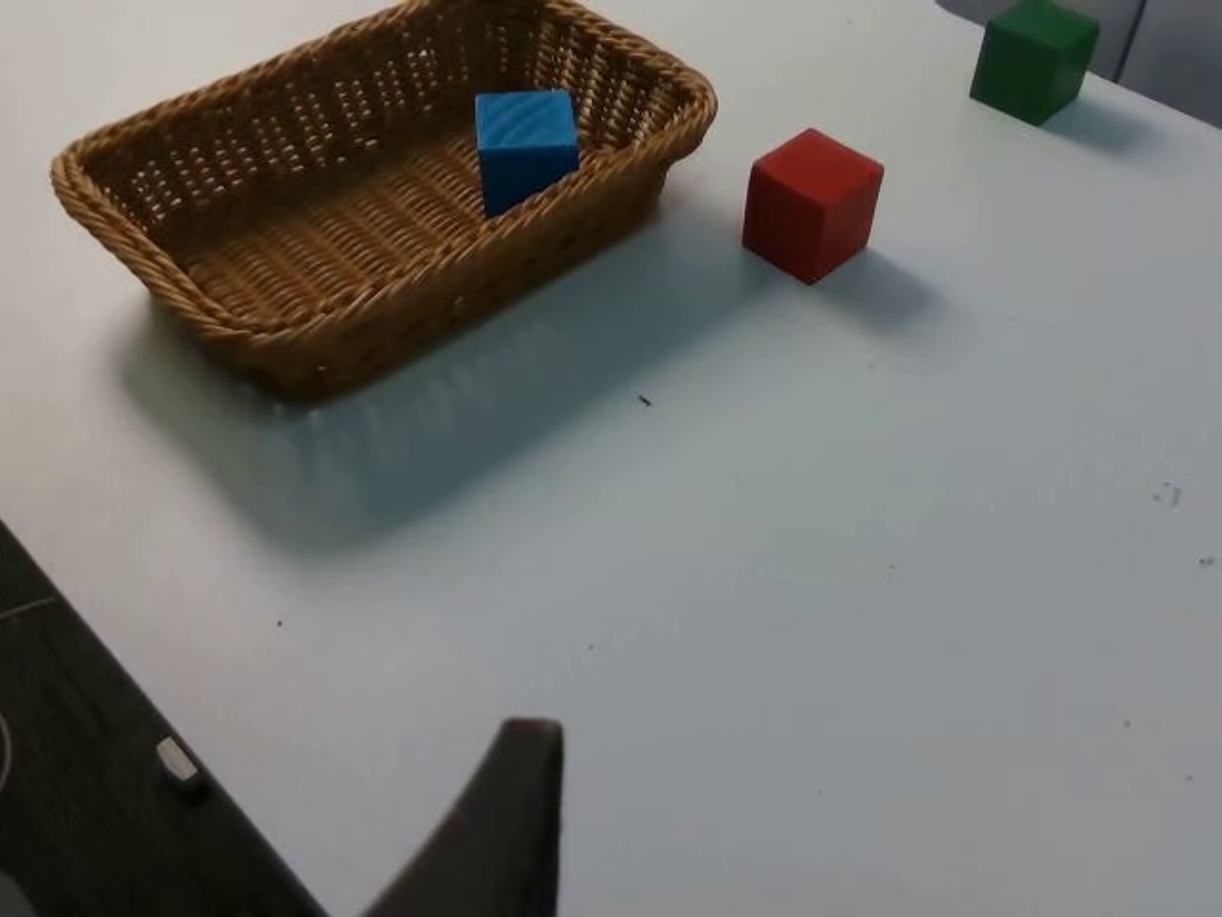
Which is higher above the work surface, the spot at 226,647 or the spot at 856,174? The spot at 856,174 is higher.
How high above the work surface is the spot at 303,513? Its height is 0.0 cm.
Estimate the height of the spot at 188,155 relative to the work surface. Its height is 4.4 cm.
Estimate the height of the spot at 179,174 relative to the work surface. It's 3.7 cm up.
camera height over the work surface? The camera is at 38.5 cm.
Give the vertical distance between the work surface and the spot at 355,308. Its height is 6.2 cm.
